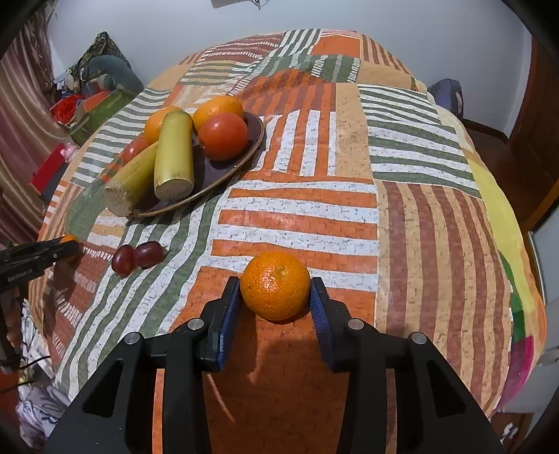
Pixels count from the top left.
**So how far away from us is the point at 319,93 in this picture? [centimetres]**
Estimated at 25.0 cm.

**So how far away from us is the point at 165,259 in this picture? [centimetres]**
Estimated at 15.4 cm.

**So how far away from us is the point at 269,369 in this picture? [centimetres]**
Estimated at 9.7 cm.

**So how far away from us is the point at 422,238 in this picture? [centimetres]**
Estimated at 12.4 cm.

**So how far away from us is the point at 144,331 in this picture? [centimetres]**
Estimated at 10.5 cm.

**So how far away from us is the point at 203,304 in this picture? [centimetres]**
Estimated at 12.4 cm.

